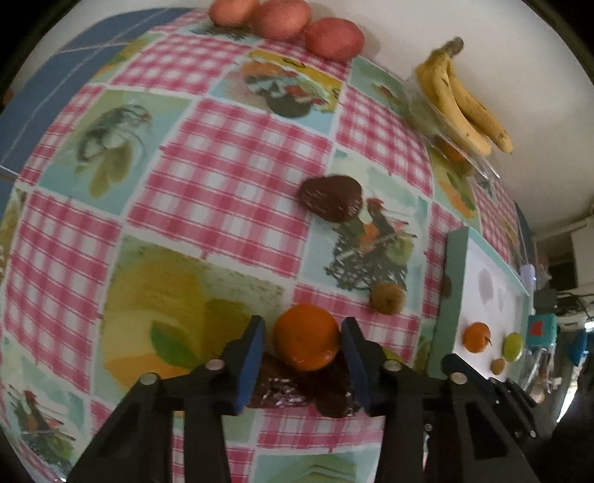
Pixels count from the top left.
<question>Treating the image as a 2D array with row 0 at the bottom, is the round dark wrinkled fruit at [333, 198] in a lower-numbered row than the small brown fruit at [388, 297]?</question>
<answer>No</answer>
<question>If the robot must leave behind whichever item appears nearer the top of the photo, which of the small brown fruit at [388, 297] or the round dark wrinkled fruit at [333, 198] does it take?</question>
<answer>The small brown fruit</answer>
